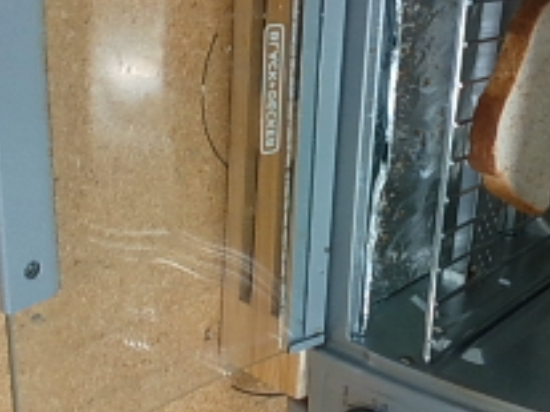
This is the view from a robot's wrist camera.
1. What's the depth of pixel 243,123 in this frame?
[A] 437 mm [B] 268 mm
[A]
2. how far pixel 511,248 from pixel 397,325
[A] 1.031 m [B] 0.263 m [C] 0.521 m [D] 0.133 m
[D]
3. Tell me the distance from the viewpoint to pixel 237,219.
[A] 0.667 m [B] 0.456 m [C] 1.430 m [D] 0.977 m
[B]
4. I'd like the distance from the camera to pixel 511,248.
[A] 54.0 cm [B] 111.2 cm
[A]
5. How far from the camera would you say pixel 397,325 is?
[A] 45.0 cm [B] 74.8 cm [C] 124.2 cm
[A]
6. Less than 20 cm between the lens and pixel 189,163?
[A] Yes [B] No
[B]
